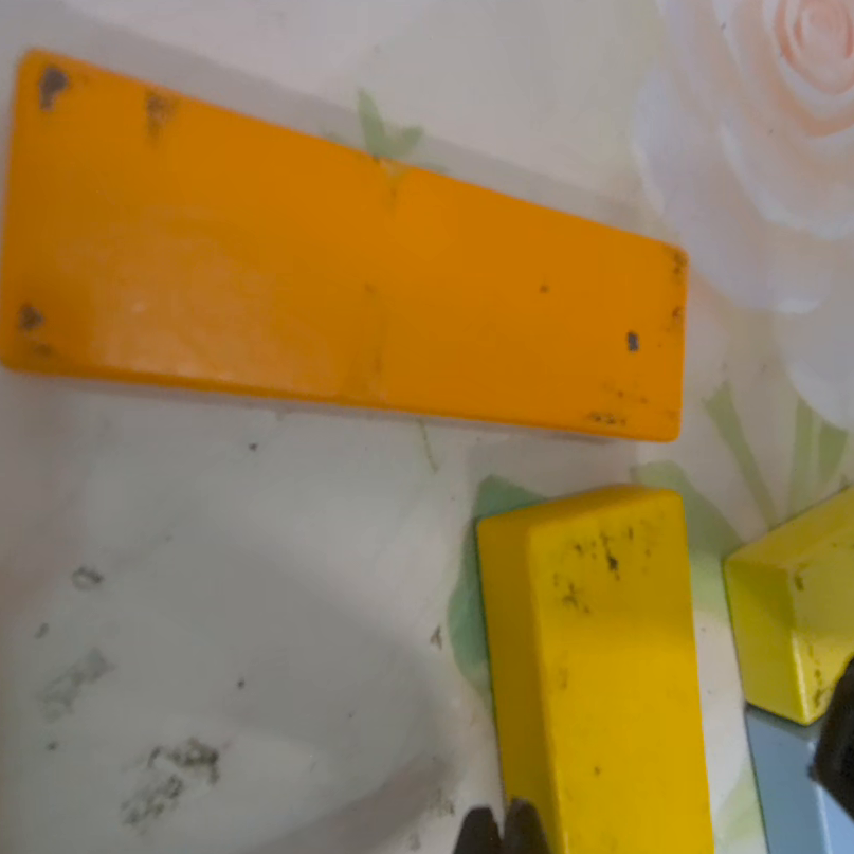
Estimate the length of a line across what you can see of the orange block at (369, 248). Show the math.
Physical span ≈ 8.5 cm
Edges: (5, 208), (686, 284)
Apparent span = √((686 − 5)² + (284 − 208)²) = 685 px
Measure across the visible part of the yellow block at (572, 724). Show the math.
Physical span ≈ 3.2 cm
Edges: (498, 732), (699, 711)
Apparent span = √((699 − 498)² + (732 − 711)²) = 202 px
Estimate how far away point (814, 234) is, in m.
0.149
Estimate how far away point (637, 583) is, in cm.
10.4
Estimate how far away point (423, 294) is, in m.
0.086
